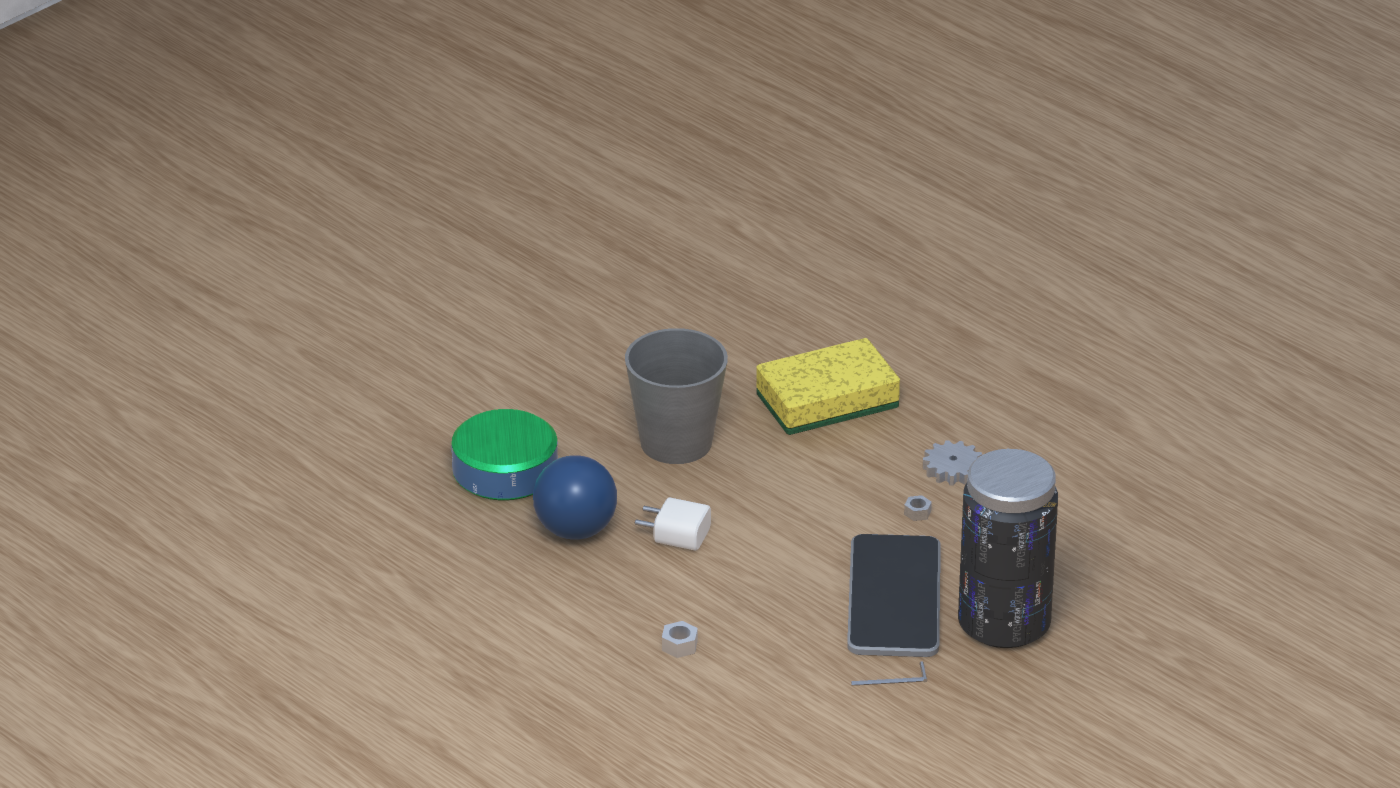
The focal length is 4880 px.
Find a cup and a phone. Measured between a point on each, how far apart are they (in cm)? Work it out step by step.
Cup: pixel (676, 392), depth ≈ 389.1 cm
Phone: pixel (894, 595), depth ≈ 379.4 cm
Gap in the image plane ≈ 23.2 cm
Depth gap = 389.1 - 379.4 = 9.7 cm
Distance = sqrt(gap in the image plane^2 + depth gap^2) = sqrt(23.2^2 + 9.7^2) = 25.1 cm
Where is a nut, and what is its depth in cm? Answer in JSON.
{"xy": [917, 508], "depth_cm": 388.2}
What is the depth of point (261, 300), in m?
4.134
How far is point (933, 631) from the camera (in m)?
3.758
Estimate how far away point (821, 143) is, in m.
4.336
